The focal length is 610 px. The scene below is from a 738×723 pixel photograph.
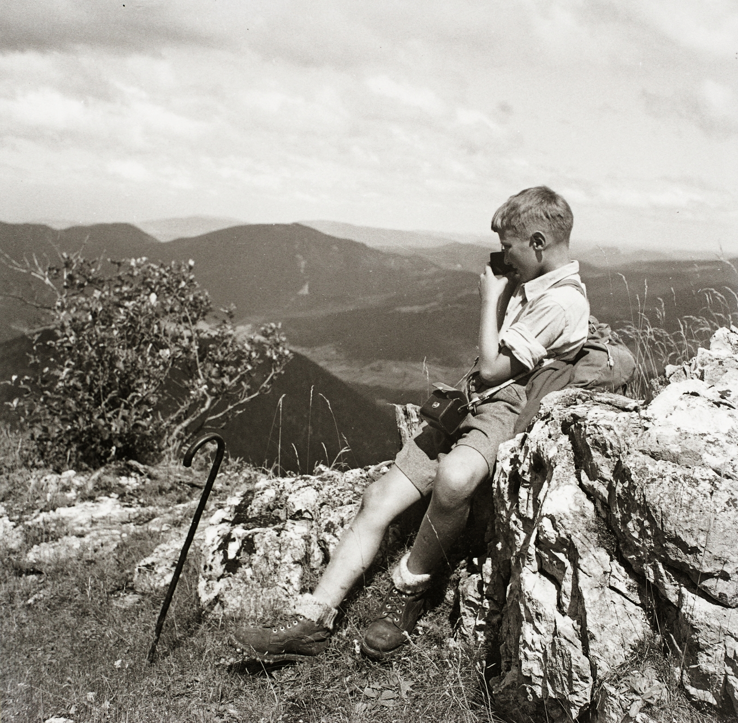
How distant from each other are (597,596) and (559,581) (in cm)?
17

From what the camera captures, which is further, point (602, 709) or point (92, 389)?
point (92, 389)

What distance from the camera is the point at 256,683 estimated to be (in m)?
2.72

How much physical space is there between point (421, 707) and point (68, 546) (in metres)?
2.93

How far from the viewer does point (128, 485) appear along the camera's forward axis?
5539 millimetres

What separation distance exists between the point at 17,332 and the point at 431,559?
8862mm

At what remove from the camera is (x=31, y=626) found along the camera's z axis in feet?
11.4

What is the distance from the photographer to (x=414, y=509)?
324 cm

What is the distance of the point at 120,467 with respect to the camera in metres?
5.95

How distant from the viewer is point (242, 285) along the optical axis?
11.7 metres

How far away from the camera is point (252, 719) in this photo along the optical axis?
8.32ft

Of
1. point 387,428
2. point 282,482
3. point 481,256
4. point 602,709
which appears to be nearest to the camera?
point 602,709

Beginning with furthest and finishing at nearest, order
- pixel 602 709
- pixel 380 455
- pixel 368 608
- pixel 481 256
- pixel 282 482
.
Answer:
pixel 481 256
pixel 380 455
pixel 282 482
pixel 368 608
pixel 602 709

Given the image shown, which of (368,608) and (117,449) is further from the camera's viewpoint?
(117,449)

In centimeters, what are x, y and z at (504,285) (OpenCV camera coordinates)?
(71, -40, 321)

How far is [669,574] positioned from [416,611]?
1332 mm

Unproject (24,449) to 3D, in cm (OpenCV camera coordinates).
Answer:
(-352, 90, 626)

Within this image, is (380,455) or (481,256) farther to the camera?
(481,256)

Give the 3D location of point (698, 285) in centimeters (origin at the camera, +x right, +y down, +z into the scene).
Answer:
(300, -69, 559)

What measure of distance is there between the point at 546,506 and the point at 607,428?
1.15 feet

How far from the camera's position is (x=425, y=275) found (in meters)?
10.4

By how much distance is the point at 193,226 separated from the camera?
14.6m

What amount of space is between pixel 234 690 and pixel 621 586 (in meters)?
1.77
